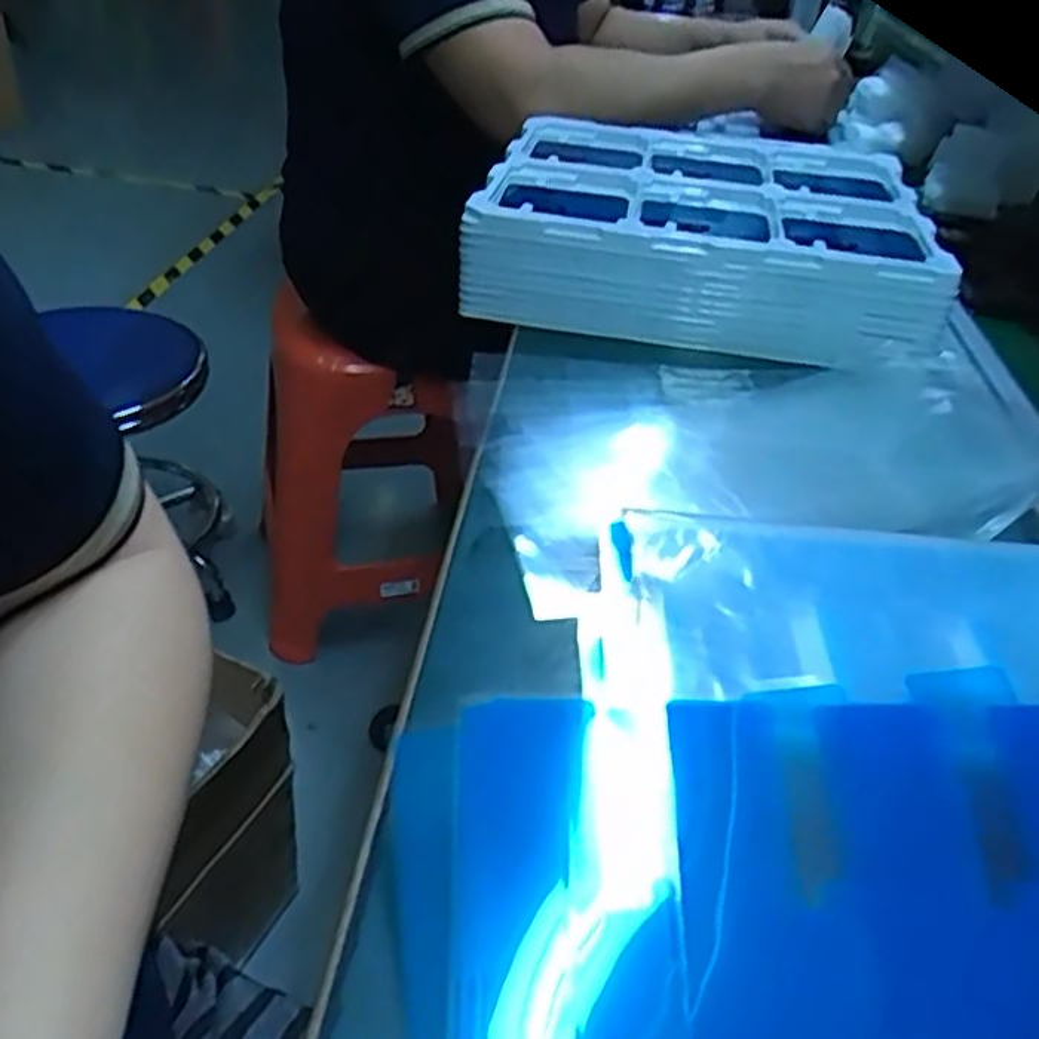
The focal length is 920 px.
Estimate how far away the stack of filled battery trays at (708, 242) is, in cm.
72.6
